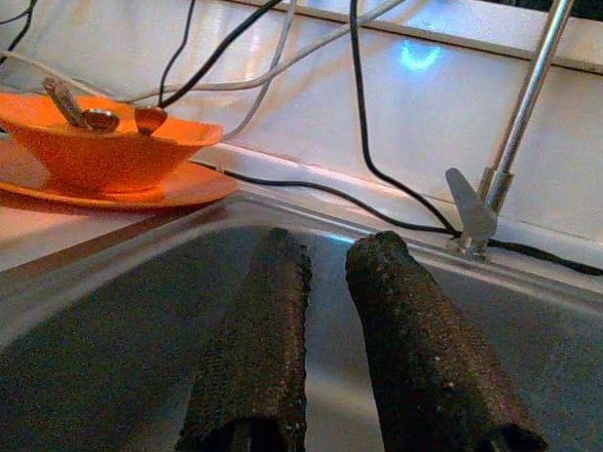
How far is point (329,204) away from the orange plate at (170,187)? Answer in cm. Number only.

17.7

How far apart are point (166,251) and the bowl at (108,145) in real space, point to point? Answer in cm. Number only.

8.5

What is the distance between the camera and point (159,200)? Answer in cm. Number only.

33.4

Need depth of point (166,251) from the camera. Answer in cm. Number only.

29.0

